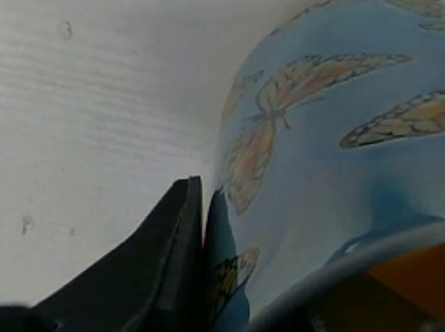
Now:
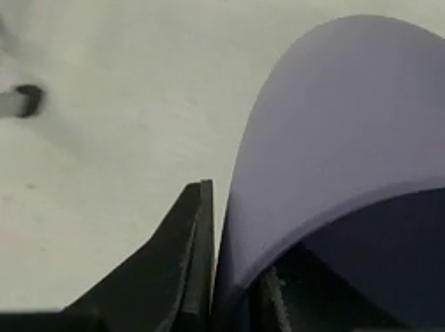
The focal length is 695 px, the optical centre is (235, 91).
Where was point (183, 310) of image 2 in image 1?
on the gripper
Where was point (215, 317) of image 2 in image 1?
on the gripper
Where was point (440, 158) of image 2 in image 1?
moved
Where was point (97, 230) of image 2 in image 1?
out of view
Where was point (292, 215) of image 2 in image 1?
moved
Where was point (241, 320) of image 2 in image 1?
on the gripper
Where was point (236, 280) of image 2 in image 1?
on the gripper
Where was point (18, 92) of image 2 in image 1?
out of view
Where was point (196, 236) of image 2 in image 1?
on the gripper
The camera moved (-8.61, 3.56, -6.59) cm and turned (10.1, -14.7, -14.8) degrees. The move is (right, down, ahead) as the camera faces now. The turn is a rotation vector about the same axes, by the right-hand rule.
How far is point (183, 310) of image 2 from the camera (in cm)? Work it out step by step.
In image 1: it moves with the camera, so can't triangulate
Depth: about 7.9 cm
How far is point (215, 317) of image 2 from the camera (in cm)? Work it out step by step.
In image 1: it moves with the camera, so can't triangulate
Depth: about 9.4 cm
